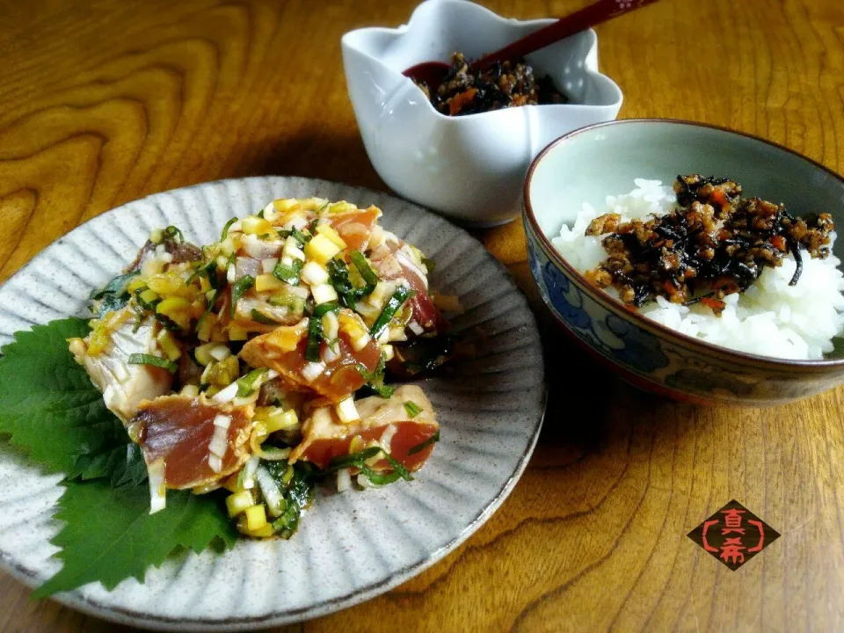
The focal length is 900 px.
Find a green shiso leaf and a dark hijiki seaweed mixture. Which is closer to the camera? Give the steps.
Green shiso leaf: pixel (127, 532), depth ≈ 27.6 cm
Dark hijiki seaweed mixture: pixel (704, 244), depth ≈ 33.2 cm
Comparison: 27.6 < 33.2
Closer: green shiso leaf
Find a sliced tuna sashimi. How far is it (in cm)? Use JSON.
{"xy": [371, 429], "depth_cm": 29.7}
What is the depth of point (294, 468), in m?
0.30
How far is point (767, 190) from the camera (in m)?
0.37
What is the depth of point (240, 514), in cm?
28.6
